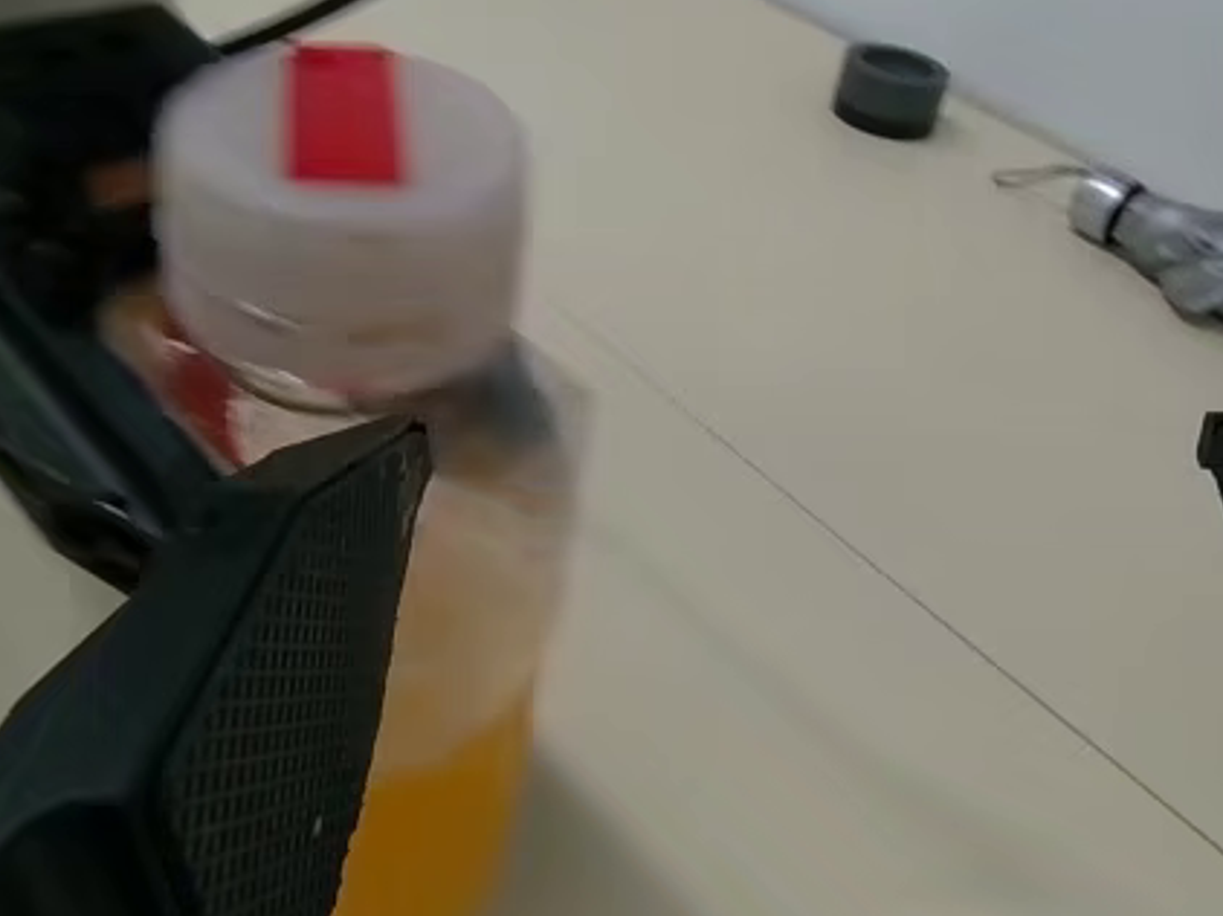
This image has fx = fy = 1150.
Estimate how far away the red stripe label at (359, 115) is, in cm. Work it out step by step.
True size ≈ 1.3 cm
Edge pixels: (285, 115), (404, 115)
Size in pixels = 404 - 285 = 119 px
Depth = focal length * true size / size in pixels = 1150 * 1.3 / 119 = 12.6 cm
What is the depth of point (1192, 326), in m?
0.565
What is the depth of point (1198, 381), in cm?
52.3
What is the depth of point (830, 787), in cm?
30.3
